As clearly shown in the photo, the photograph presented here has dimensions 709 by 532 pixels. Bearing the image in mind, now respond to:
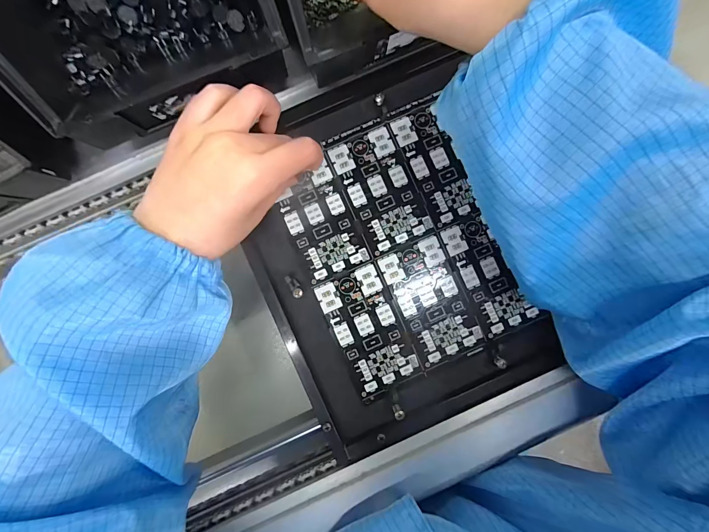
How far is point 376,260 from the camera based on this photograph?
0.868 feet

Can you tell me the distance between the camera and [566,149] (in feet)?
0.506

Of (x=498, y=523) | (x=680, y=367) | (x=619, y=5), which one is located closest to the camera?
(x=619, y=5)

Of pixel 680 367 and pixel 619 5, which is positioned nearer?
pixel 619 5

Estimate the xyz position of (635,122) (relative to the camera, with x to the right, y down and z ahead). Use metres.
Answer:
(0.123, -0.063, 0.141)

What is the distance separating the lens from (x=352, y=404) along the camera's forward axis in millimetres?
261

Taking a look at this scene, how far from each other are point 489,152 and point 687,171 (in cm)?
9.4

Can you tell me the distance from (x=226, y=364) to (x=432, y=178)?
297 millimetres

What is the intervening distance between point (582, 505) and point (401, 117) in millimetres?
289

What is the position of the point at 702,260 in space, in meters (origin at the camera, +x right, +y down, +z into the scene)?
(0.180, -0.003, 0.168)

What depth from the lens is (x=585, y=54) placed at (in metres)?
0.143

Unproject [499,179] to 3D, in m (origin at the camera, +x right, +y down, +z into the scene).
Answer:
(0.073, -0.043, 0.162)

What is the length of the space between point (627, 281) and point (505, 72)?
149 mm

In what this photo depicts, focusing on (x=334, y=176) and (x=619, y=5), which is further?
(x=334, y=176)

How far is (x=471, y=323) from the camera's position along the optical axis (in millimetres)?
265

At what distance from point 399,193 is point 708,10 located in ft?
1.518

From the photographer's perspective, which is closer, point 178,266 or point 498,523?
point 178,266

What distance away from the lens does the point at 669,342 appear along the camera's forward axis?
169mm

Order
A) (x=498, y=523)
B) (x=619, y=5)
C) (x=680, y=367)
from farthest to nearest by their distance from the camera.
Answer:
(x=498, y=523), (x=680, y=367), (x=619, y=5)

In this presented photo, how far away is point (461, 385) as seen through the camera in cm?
26.3

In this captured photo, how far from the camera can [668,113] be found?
0.140 meters

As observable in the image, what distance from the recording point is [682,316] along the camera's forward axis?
0.161m

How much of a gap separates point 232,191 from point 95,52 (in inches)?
6.22
